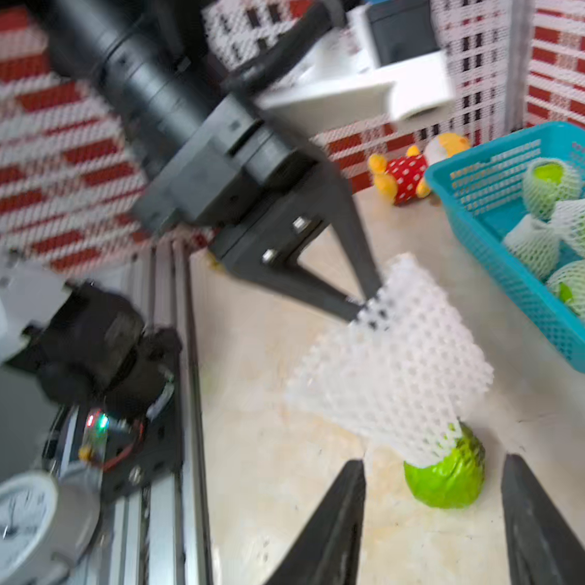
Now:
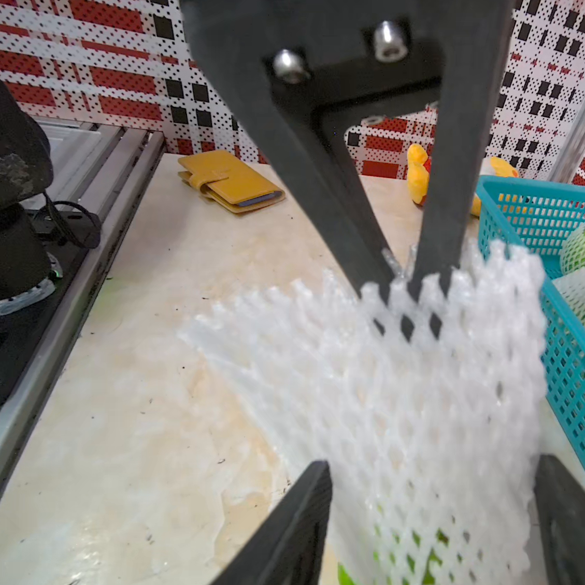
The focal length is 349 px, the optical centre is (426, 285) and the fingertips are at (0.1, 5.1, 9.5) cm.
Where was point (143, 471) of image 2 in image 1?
[276, 473]
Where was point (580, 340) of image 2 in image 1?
[526, 282]
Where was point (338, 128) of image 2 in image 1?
[297, 258]
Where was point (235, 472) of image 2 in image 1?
[330, 454]
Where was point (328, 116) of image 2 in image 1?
[290, 259]
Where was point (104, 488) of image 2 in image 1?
[259, 490]
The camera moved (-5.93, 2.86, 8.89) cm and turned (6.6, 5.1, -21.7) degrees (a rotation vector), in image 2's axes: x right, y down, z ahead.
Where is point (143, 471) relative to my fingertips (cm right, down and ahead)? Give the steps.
Same point in image 1: (276, 473)
Lens distortion: small, but non-square pixels can throw off triangulation
Estimated depth: about 22.2 cm
Right of the camera: about -18.1 cm
Down from the camera: about 11.1 cm
From the fingertips = (right, down, depth) - fingertips = (-18.1, 11.1, 22.2) - (0.1, 5.1, 9.5) = (-18.2, 6.0, 12.7) cm
If I closed now, would that point be between the fingertips? no
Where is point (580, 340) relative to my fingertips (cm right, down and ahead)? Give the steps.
Same point in image 1: (526, 282)
Lens distortion: small
Corrected for the turn = (526, 282) rotated by (-6.6, -5.1, 21.7) degrees = (481, 352)
Parallax in x = 481 - 580 = -99 px
Pixels from centre = 481 - 426 = 55 px
Depth = (focal length * move right - pixels from centre * move ahead) / parallax = (349 * (-5.93) - 55 * 8.89) / (-99) = (-2069.57 - 488.95) / (-99) = -2558.52 / (-99) = 25.8 cm
Right of the camera: about 11.5 cm
Down from the camera: about 3.8 cm
From the fingertips = (right, down, depth) - fingertips = (11.5, 3.8, 25.8) - (0.1, 5.1, 9.5) = (11.4, -1.3, 16.3) cm
If I closed now, would that point be between the fingertips? no
